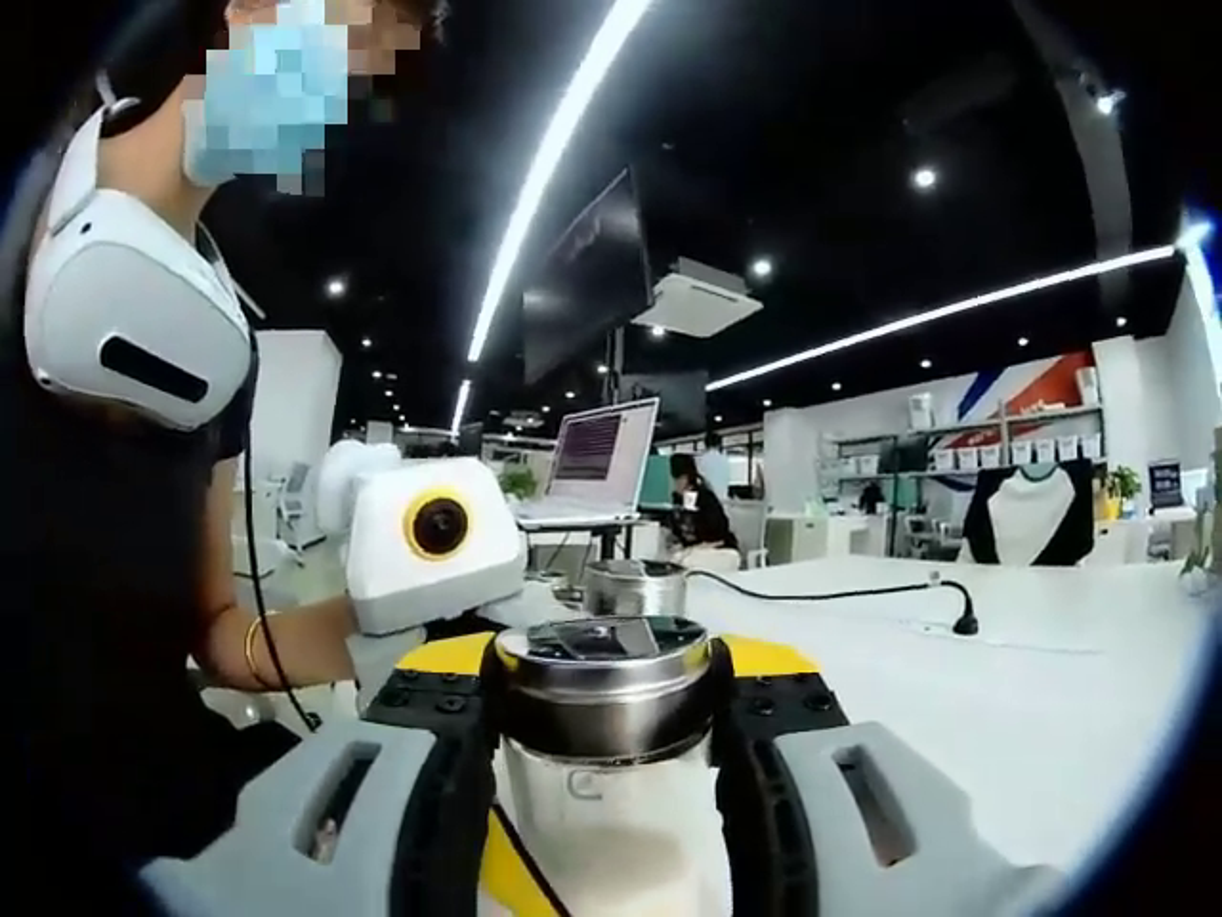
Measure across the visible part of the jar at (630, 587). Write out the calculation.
Physical size ~ 5.1 cm
Opposite edges: (587, 587), (686, 587)
Size in pixels = 686 - 587 = 99 px
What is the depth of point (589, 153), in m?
2.035
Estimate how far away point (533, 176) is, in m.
1.749
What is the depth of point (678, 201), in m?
2.442
